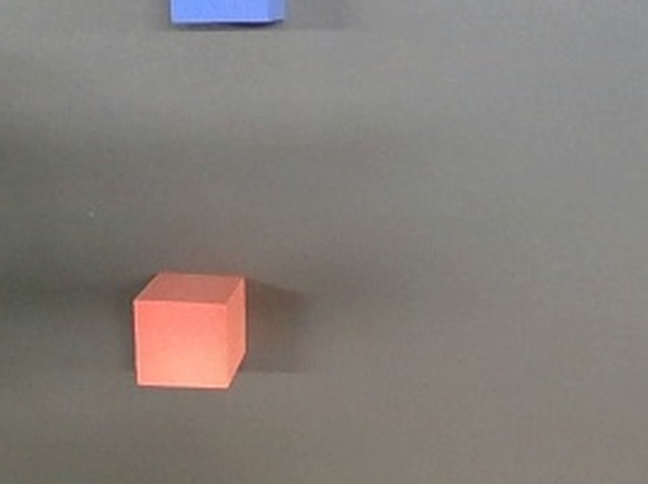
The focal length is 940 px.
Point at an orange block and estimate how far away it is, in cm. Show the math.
Position in the image: (191, 316)
Edge pixels: (189, 275), (189, 386)
Size in the image = 386 - 275 = 111 px
Physical size ≈ 7.6 cm
Distance = focal length * physical size / size in the image = 940 * 7.6 / 111 = 64.4 cm
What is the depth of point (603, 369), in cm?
67.3
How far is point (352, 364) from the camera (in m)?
0.679
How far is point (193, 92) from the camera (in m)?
0.636
